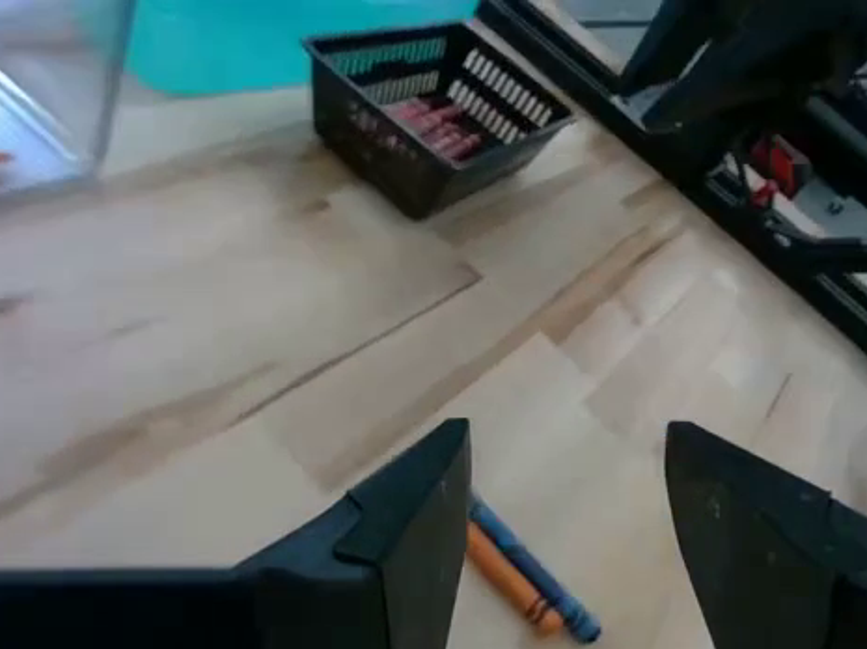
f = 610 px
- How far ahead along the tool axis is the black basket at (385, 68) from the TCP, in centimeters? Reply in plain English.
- Along where the gripper points, the separation between its tips and the black basket at (385, 68) is 31.2 centimeters.
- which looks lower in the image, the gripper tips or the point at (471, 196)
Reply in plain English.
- In the image, the gripper tips appear lower than the point at (471, 196).
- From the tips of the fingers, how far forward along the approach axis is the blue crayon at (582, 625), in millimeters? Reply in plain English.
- The gripper's remaining advance to be level with the blue crayon at (582, 625) is 86 millimeters.
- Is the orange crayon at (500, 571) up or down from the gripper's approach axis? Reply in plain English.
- For pointing at the orange crayon at (500, 571), the required vertical shift in the tool frame is down.
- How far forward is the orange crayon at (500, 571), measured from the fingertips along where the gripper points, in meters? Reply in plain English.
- The orange crayon at (500, 571) lies ahead of the gripper tips, along the gripper axis, by 0.092 meters.
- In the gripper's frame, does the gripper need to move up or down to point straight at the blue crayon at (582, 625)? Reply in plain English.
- For pointing at the blue crayon at (582, 625), the required vertical shift in the end effector's frame is down.
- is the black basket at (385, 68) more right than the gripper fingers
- No
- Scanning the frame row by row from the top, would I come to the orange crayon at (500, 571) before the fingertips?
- No.
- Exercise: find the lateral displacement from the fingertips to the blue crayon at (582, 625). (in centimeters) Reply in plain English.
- Laterally, the blue crayon at (582, 625) lies away from the gripper tips by 1.5 centimeters to the right.
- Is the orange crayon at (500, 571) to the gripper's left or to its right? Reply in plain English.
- Horizontally, the orange crayon at (500, 571) is offset from the gripper to the left.
